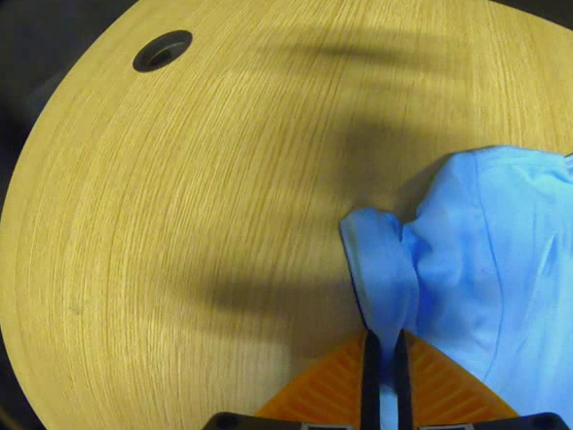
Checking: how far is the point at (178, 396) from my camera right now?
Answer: 6.1 in
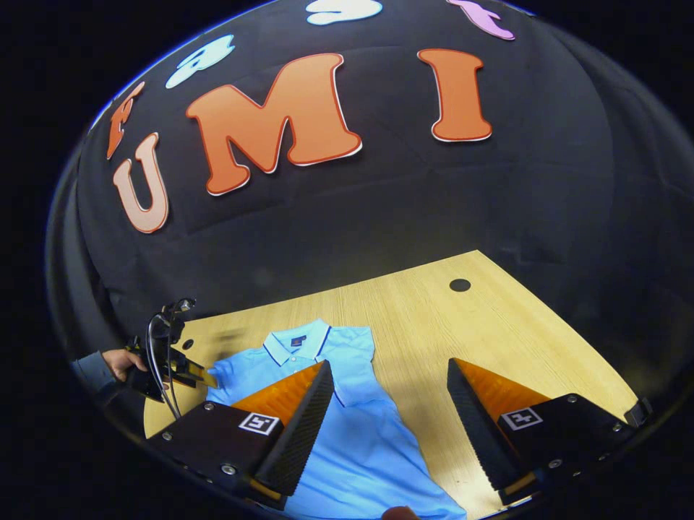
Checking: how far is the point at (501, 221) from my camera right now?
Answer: 20.7 in
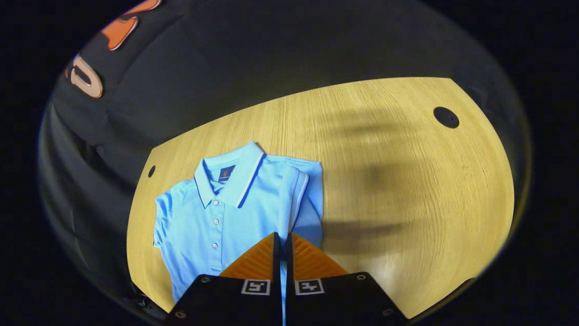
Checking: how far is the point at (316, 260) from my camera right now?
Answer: 3.7 in
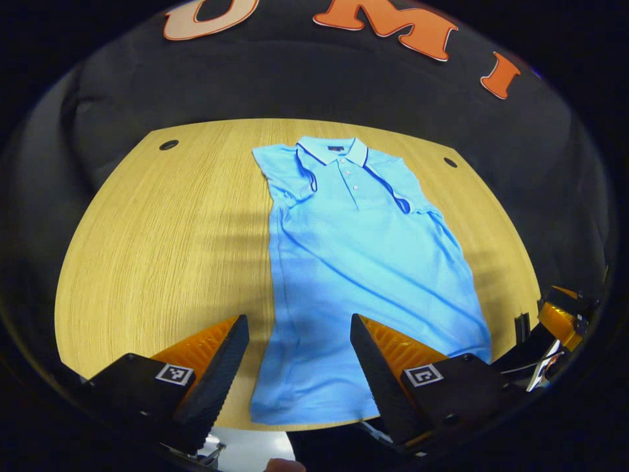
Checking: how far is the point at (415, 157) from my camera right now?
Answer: 20.3 in
